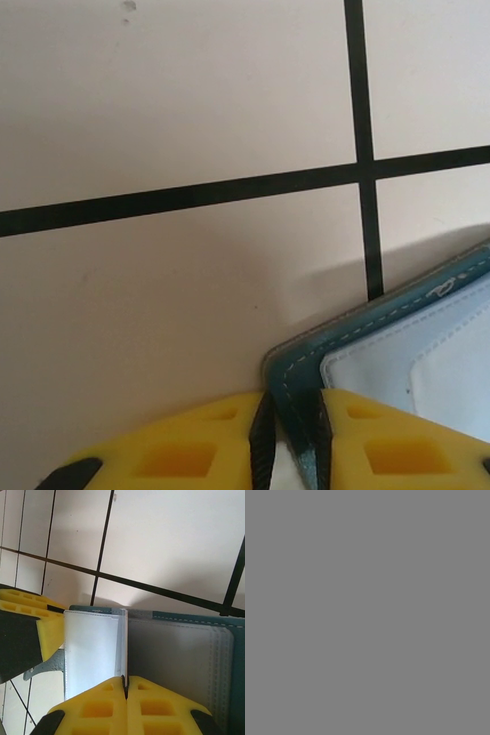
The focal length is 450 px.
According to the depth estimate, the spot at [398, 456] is 7 cm from the camera.
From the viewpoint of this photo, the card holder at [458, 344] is 10 cm away.
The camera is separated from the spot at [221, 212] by 8 cm.
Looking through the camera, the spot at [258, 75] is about 8 cm away.
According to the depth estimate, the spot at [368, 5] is 8 cm from the camera.
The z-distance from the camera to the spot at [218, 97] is 8 cm.
